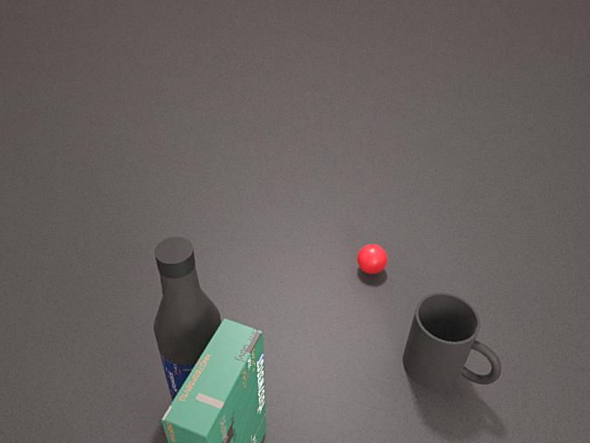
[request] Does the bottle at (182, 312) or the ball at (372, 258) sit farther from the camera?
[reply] The ball.
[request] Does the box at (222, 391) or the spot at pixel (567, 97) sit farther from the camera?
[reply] The spot at pixel (567, 97).
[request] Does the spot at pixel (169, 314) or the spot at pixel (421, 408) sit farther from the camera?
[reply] The spot at pixel (421, 408).
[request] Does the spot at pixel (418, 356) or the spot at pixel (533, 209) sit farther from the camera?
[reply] The spot at pixel (533, 209).
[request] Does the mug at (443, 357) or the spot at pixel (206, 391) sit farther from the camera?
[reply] The mug at (443, 357).
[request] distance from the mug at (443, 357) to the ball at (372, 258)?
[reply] 7.0 inches.
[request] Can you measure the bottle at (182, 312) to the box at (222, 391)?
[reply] 3.3 inches.
